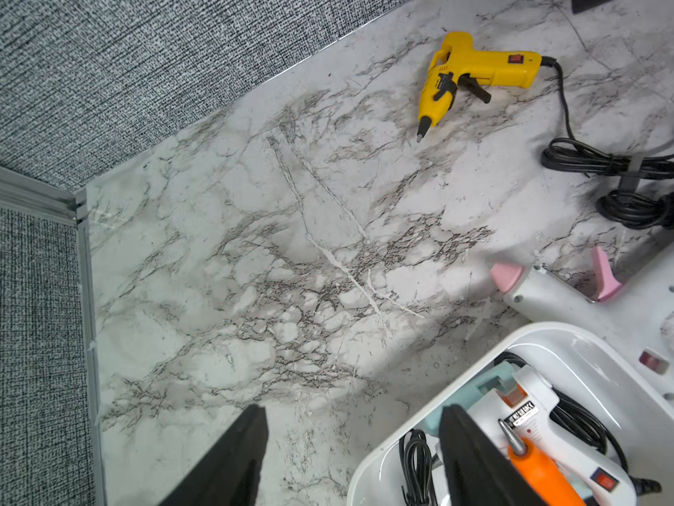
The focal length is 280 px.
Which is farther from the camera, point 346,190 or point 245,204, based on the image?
point 245,204

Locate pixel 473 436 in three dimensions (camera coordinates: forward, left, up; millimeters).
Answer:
(74, -37, -47)

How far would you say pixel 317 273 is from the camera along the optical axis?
33.5 centimetres

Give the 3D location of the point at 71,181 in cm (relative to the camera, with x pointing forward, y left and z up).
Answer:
(49.3, 44.2, 11.2)

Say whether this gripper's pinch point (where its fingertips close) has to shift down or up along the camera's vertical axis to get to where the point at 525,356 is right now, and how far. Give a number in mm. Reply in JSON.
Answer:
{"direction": "down", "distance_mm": 37}

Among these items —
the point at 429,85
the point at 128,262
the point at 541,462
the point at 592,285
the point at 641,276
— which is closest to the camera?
the point at 541,462

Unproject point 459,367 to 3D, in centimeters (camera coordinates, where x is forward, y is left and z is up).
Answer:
(27.3, -12.2, -10.7)

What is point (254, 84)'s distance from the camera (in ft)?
1.417

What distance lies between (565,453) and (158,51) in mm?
587

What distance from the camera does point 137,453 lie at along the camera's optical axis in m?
0.357

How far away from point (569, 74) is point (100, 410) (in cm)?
68.8

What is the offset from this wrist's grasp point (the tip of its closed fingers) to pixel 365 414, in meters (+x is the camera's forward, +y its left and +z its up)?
(0.195, -0.026, -0.105)

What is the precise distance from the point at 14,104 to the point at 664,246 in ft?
2.458

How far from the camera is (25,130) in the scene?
1.364ft

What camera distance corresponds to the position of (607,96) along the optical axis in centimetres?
28.2

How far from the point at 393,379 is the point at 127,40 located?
0.494 metres

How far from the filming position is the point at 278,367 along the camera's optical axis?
326 mm

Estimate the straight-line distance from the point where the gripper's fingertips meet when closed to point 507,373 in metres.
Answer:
0.190

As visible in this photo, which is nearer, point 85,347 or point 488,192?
point 488,192

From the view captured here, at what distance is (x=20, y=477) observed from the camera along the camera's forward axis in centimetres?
35.8

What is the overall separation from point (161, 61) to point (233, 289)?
308 millimetres

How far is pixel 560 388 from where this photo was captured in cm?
24.0

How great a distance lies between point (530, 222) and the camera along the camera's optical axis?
28.1 centimetres

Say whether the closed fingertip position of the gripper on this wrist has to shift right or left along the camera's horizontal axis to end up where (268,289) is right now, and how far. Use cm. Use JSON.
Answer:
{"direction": "left", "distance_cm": 8.7}

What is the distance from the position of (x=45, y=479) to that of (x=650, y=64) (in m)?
0.834

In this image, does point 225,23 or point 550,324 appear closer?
point 550,324

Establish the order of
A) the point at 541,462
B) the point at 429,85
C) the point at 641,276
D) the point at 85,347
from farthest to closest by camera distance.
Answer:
the point at 85,347 → the point at 429,85 → the point at 641,276 → the point at 541,462
